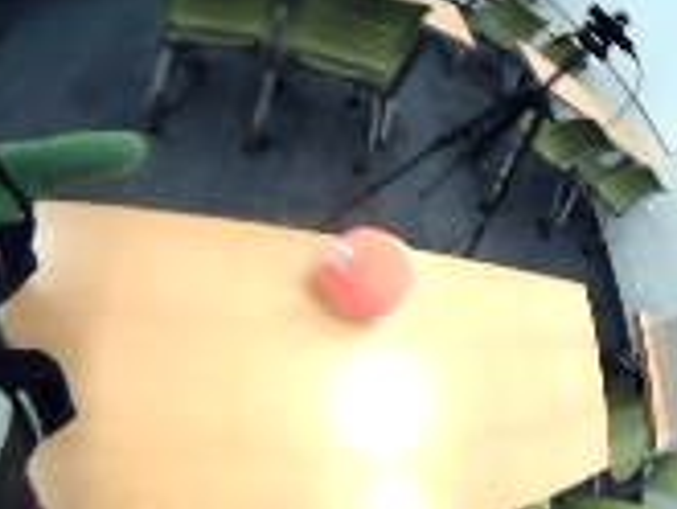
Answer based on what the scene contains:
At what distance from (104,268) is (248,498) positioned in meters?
0.363

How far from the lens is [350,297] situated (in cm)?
39.1

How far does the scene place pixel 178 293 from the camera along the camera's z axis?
0.392 m

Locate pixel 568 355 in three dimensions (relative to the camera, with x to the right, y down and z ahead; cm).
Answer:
(51.3, 20.0, 55.3)

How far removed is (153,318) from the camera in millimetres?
368

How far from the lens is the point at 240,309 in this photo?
406 mm

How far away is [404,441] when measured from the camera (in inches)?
15.09

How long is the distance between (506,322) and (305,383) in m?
0.399

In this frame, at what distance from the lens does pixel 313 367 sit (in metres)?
0.400

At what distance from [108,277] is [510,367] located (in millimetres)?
669

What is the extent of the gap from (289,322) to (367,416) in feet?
0.565

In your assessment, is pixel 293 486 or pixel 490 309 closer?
pixel 293 486

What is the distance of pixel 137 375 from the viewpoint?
331mm

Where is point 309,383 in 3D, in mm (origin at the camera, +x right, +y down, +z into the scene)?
(-41, 170, 388)

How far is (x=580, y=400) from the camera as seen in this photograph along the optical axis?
51.1 centimetres

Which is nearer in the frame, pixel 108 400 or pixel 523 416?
pixel 108 400

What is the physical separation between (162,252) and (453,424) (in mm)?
506

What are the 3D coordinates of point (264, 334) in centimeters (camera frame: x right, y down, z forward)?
(-10.0, 10.4, 40.1)

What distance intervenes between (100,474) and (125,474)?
3.6 centimetres

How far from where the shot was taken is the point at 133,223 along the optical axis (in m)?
0.410

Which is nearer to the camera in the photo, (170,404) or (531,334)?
(170,404)
